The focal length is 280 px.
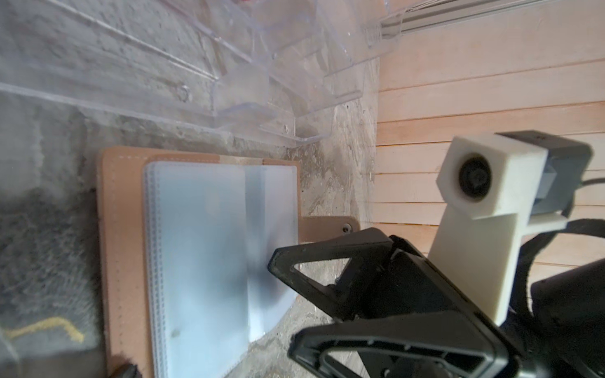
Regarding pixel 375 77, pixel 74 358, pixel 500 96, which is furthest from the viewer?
pixel 500 96

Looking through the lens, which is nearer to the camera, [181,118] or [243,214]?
[181,118]

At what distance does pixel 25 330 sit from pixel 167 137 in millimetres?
71

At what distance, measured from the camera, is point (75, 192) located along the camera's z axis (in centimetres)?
7.5

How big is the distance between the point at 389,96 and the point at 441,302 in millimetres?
663

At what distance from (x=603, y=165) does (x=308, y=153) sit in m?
0.670

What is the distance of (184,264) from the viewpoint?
4.29 inches

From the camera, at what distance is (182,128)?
4.50 inches

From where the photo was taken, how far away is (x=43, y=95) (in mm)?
69

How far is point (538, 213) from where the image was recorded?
12.1 centimetres

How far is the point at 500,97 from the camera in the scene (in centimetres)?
65.5

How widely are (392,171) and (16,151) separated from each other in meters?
0.725

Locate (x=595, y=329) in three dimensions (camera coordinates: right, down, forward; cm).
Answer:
(14.7, 6.7, 14.9)

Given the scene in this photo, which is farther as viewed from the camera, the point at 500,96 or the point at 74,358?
the point at 500,96

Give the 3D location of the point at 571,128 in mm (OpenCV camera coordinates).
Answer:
(529, -108, 616)

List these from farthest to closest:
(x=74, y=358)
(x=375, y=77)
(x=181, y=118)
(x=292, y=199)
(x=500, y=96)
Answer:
(x=500, y=96) > (x=375, y=77) > (x=292, y=199) > (x=181, y=118) > (x=74, y=358)

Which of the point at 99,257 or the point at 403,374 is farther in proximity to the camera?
the point at 403,374

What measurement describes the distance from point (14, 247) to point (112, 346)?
4.1 cm

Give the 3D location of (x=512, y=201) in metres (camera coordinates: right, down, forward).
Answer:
(0.081, 0.005, 0.117)

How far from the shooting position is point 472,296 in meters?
0.140

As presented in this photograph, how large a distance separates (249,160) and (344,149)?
0.240 m

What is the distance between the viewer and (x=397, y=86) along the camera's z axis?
721 mm

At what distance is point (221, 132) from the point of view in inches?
5.45
